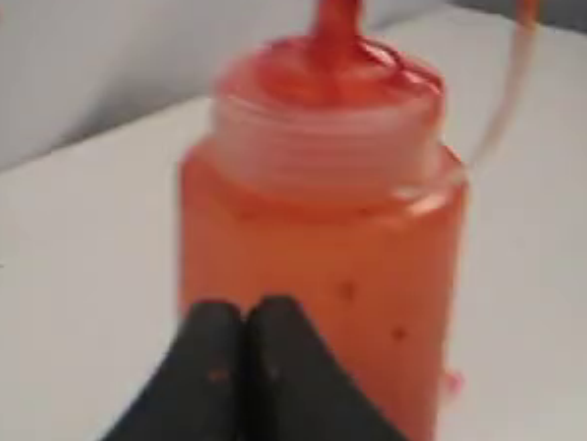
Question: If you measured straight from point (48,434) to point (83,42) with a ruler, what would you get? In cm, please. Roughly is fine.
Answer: 29 centimetres

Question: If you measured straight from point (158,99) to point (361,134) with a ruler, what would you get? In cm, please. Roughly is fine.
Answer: 46 centimetres

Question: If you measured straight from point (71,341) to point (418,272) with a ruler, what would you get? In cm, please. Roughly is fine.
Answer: 24 centimetres

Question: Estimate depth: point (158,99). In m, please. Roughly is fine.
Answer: 0.65 metres

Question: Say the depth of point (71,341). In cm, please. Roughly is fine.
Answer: 41 centimetres

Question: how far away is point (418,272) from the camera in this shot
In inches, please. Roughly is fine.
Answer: 9 inches

